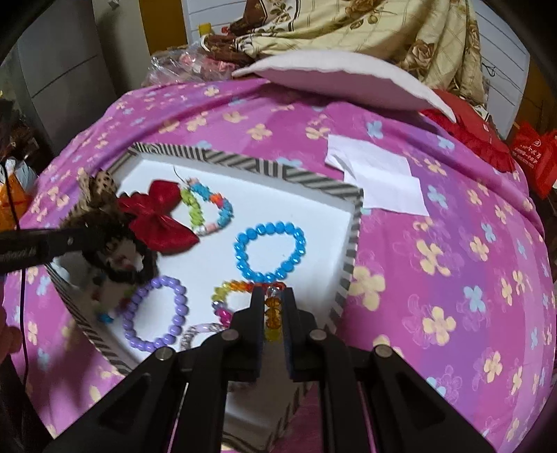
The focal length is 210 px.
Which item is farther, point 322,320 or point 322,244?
point 322,244

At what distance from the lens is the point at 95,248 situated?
0.131 meters

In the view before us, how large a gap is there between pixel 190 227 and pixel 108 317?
0.420 feet

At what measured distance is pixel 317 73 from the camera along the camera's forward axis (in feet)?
0.927

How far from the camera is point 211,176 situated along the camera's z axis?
250 millimetres

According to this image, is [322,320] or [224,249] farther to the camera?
[224,249]

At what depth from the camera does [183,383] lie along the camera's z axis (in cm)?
6.4

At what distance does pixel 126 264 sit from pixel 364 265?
0.231 m

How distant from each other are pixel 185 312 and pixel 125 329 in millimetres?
67

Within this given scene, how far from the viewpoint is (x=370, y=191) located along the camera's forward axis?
219mm

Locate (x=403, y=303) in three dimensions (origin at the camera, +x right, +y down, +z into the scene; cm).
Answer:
(12.1, 5.8, 15.7)

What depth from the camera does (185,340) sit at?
0.482ft

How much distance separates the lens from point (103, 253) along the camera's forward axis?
0.187 meters

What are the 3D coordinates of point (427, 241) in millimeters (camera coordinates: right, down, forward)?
(176, 4, 189)

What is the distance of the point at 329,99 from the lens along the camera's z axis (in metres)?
0.374

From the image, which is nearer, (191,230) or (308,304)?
(308,304)

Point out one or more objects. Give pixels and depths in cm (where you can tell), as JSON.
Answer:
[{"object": "blue bracelet", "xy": [269, 251]}, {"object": "rainbow bead bracelet", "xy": [240, 287]}, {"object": "tray", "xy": [243, 163], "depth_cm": 22.0}, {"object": "pale pillow", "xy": [341, 80], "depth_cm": 28.9}, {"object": "red bag", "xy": [536, 156]}, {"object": "purple bracelet", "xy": [156, 309]}]

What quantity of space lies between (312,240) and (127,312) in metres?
0.185
